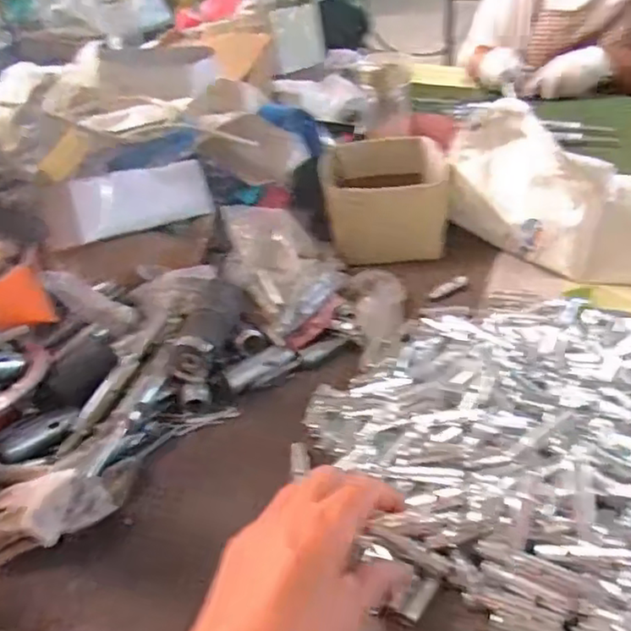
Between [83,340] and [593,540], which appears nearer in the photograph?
[593,540]

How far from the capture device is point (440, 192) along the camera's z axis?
74.0cm

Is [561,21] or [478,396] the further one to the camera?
[561,21]

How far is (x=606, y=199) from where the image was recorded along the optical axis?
0.642 metres

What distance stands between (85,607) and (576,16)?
1396 millimetres

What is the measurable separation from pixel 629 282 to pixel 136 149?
52.9 centimetres

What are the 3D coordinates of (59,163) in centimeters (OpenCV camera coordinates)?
(-25.3, -15.0, 63.4)

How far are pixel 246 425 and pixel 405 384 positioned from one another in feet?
0.490

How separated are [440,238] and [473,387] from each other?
318 mm

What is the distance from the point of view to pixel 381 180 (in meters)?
0.878

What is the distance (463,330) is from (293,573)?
1.092 feet

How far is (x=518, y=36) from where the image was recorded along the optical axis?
56.07 inches

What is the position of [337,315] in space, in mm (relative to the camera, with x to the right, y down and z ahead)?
(22, 0, 635)

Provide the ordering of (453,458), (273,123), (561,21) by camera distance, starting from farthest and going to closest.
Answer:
(561,21) > (273,123) > (453,458)

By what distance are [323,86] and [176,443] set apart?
0.758 m

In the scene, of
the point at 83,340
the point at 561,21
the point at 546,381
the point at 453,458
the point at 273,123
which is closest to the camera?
the point at 453,458

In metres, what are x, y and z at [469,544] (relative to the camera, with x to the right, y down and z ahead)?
(0.098, 0.147, 0.411)

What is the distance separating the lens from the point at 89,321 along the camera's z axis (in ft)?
2.083

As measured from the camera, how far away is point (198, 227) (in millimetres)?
719

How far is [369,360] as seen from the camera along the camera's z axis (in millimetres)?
623

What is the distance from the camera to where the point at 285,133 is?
727mm

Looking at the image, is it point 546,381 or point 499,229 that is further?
point 499,229

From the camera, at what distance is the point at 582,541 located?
380 millimetres
